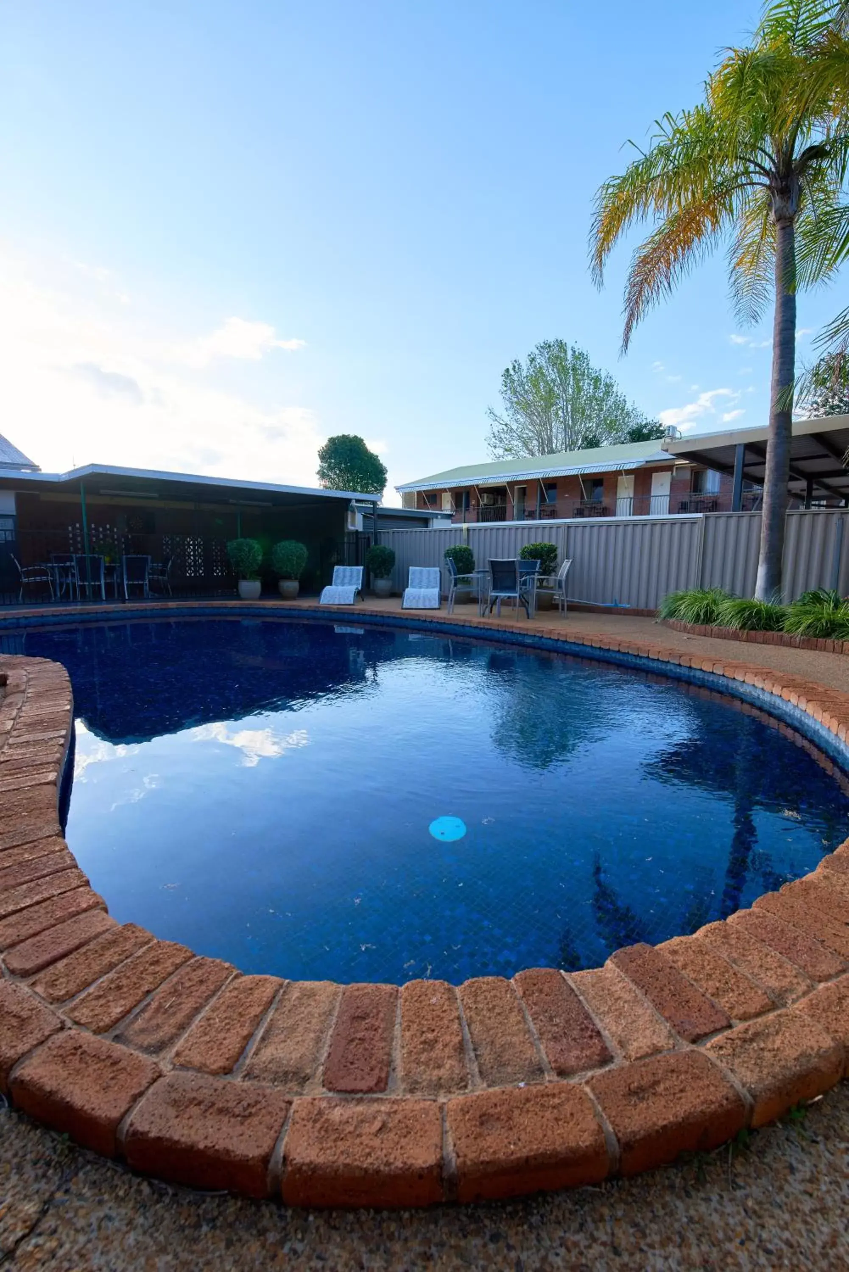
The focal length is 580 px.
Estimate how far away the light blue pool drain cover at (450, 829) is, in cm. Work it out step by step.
Opposite edges: (428, 829), (466, 829)
Physical size ≈ 17.0 cm
Size in pixels = 466 - 428 = 38 px
Distance = focal length · physical size / size in pixels = 580 · 17.0 / 38 = 259.5 cm
